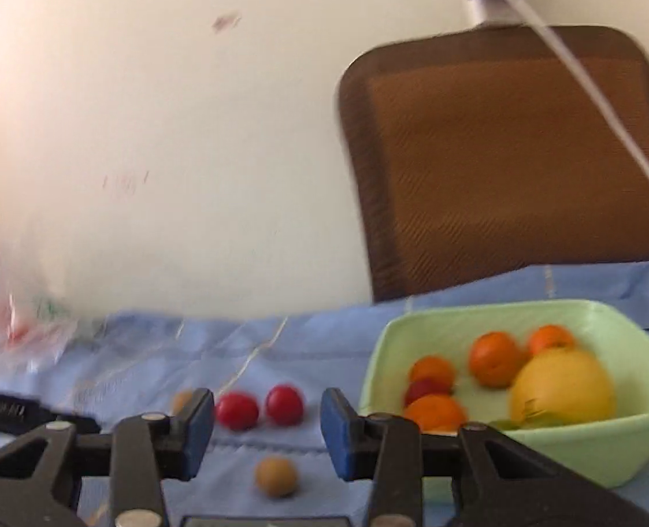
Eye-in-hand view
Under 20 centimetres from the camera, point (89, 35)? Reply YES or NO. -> NO.
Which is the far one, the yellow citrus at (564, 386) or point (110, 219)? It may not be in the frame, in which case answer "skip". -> point (110, 219)
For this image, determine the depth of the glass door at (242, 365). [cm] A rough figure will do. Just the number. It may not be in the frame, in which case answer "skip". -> skip
